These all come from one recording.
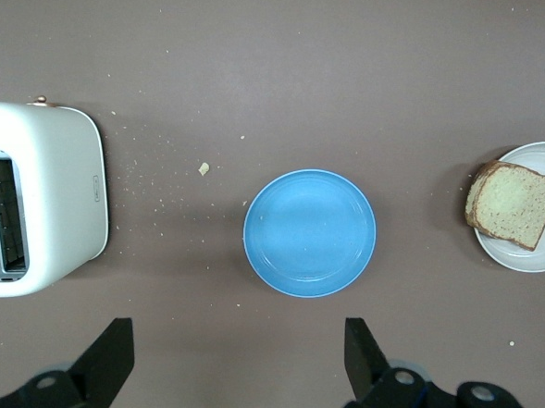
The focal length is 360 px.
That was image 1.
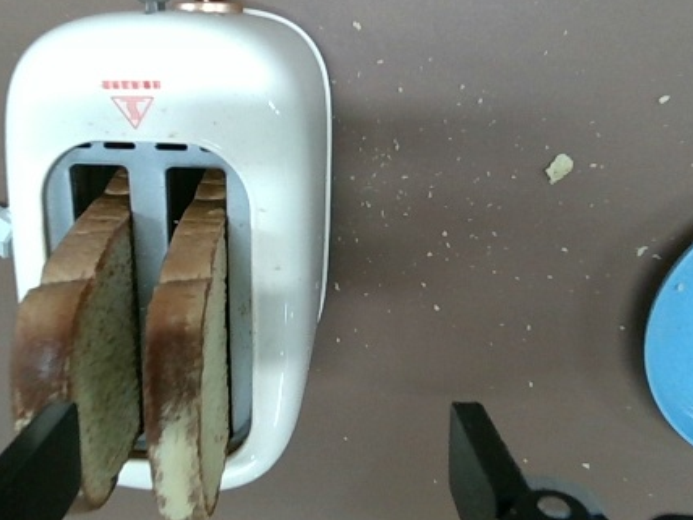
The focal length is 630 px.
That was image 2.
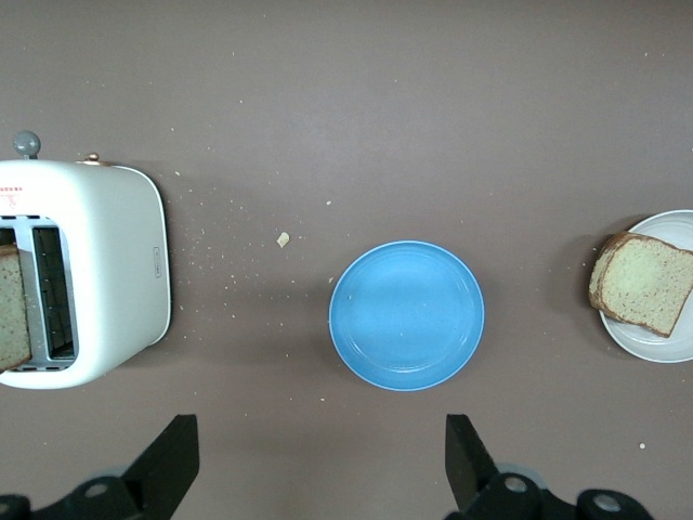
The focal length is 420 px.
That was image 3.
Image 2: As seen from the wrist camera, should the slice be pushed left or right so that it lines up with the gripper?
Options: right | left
right
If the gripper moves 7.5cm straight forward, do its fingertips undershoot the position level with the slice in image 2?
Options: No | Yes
No
